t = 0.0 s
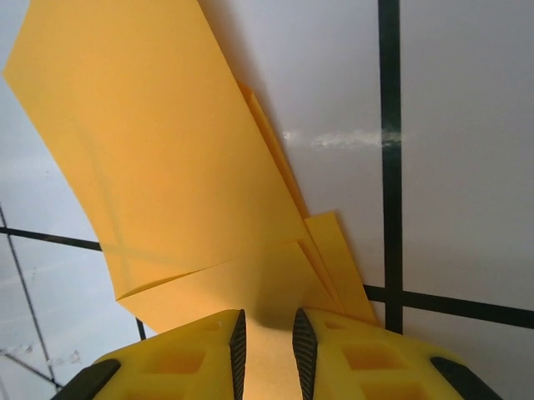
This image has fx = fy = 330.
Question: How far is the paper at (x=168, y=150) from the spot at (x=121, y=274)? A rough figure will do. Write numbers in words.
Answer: six centimetres

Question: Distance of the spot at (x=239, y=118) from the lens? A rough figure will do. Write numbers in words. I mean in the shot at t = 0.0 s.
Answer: eight centimetres

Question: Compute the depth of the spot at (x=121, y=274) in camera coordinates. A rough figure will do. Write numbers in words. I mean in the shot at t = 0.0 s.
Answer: thirteen centimetres

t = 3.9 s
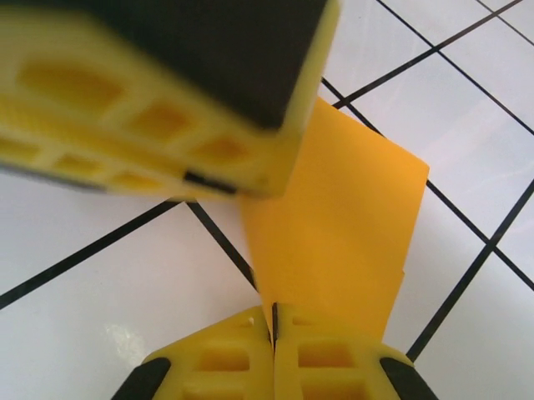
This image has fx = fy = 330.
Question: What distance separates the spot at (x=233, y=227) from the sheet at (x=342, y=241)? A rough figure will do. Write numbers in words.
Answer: four centimetres

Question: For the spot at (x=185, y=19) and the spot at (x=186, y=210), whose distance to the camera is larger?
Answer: the spot at (x=186, y=210)

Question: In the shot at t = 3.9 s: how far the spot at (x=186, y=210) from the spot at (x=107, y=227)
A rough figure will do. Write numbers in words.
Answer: three centimetres

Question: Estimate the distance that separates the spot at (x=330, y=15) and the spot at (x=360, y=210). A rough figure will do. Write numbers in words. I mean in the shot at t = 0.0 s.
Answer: four centimetres

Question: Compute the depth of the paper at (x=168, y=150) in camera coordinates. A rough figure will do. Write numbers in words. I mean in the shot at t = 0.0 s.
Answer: ten centimetres

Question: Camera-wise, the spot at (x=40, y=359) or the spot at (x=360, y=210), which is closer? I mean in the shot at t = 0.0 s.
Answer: the spot at (x=360, y=210)

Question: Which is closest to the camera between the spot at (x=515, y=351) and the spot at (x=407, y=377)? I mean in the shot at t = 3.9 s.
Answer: the spot at (x=407, y=377)

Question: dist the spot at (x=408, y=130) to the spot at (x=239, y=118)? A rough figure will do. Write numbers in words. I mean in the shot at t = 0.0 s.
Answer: four centimetres

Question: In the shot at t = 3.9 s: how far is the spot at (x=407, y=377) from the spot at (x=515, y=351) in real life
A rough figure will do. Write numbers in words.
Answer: eleven centimetres

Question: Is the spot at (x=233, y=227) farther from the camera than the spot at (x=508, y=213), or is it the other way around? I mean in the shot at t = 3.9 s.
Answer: the spot at (x=508, y=213)

